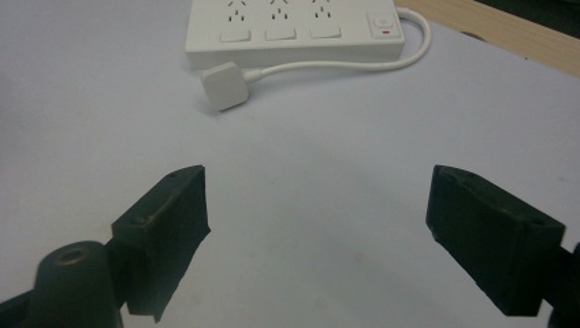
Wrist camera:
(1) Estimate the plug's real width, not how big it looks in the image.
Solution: It's about 37 millimeters across.
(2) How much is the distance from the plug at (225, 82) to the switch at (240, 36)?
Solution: I get 59 millimeters.
